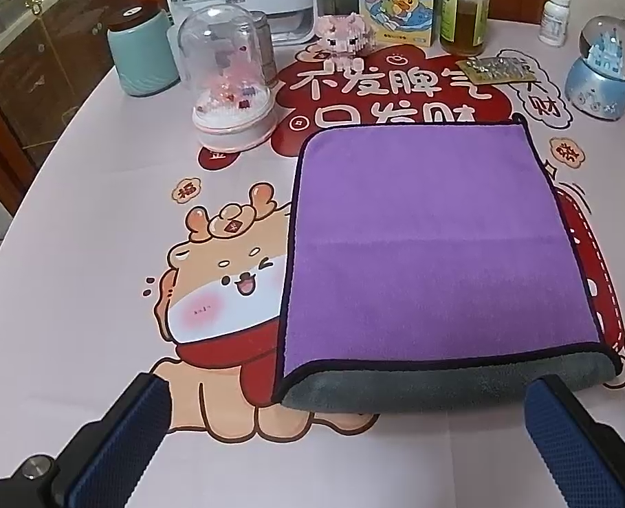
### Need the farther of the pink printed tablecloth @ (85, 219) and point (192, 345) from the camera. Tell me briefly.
The pink printed tablecloth @ (85, 219) is further away.

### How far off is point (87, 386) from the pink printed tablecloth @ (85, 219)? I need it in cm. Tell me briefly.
22.0 cm

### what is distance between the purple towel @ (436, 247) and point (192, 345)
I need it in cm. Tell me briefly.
The distance is about 24.5 cm.

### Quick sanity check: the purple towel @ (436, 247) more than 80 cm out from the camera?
no

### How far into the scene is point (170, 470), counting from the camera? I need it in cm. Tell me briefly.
The depth is 30.0 cm.

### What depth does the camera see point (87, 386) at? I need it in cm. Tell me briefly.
Estimated at 34.8 cm.

